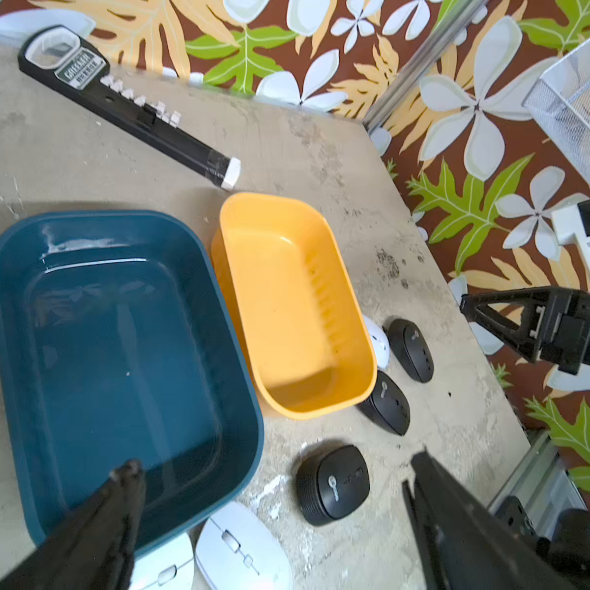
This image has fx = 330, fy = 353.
To reach the yellow bin at 285,287, does the dark blue plastic tub at 125,373 need to go left or right, judging by the image?
Answer: right
In the wrist camera image, which vertical direction is the yellow bin at 285,287 from the white mouse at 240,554? Reply with down or up.
Answer: up
The dark blue plastic tub at 125,373 is the target. Which way does the white mouse have to move in the image to reach it, right or left?
Answer: left
Thinking about the dark blue plastic tub at 125,373, would the yellow bin at 285,287 need to go farther away from the camera or closer to the camera to end up in the same spot?
Answer: closer
